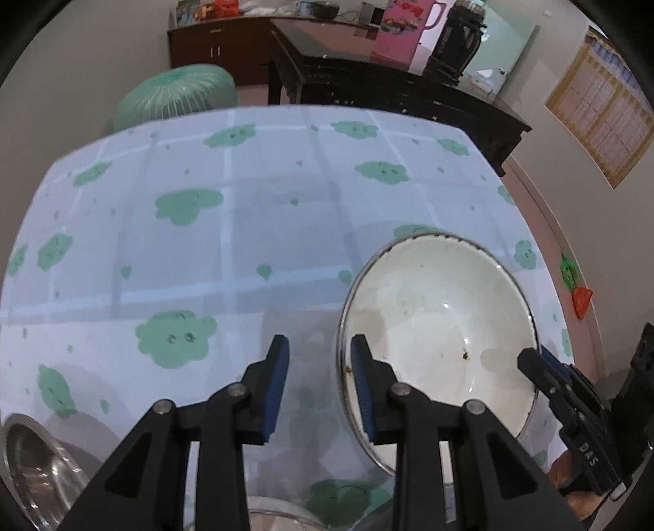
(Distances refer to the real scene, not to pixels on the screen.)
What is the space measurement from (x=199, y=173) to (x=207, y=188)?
2.7 cm

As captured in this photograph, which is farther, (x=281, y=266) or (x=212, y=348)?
(x=281, y=266)

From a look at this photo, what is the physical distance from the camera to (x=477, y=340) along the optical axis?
17.6 cm

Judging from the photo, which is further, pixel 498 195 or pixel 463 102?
pixel 463 102

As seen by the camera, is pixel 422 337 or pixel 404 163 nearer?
pixel 422 337

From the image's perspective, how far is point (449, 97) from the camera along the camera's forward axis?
512 millimetres

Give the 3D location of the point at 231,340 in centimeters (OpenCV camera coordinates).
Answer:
(-6.2, 4.3, 16.5)

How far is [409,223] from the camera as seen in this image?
23.3 centimetres

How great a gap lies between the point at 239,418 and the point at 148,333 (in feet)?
0.45

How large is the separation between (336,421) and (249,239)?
155mm

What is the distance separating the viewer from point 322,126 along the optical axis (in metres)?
0.28

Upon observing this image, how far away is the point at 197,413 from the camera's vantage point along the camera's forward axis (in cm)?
6.8

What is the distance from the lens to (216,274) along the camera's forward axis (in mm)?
183

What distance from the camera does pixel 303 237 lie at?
0.683 feet

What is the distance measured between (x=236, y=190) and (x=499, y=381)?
286mm

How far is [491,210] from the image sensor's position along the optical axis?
27.2cm

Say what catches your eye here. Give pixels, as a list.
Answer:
- steel bowl (28,465)
- green mesh food cover (175,97)

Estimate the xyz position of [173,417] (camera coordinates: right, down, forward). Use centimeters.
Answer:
(-4.7, 4.4, 6.1)
